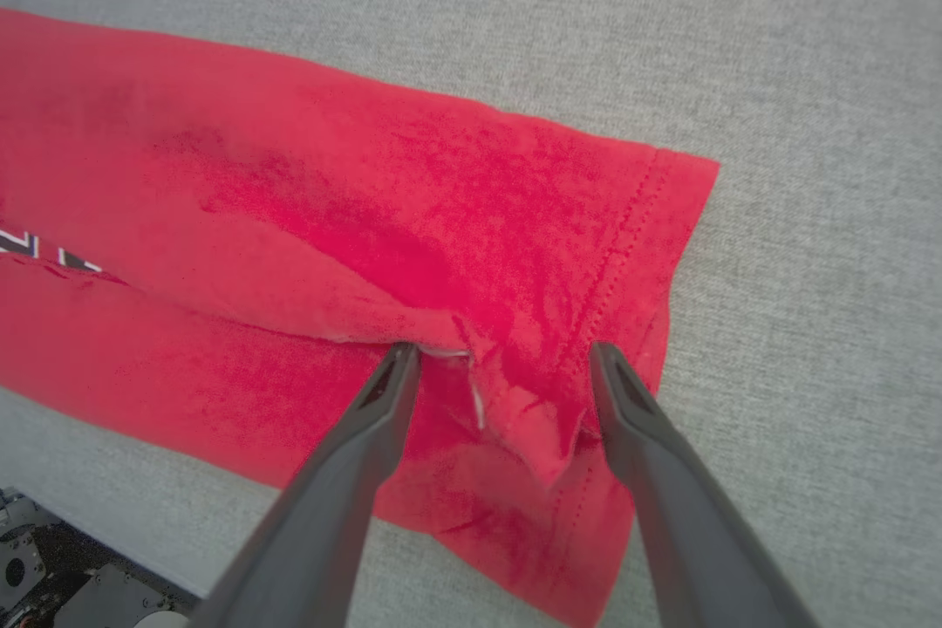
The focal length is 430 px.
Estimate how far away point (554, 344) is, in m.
0.121
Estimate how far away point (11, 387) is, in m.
0.165
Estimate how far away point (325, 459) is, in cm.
7.0
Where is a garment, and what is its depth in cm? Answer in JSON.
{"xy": [319, 212], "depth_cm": 14.3}
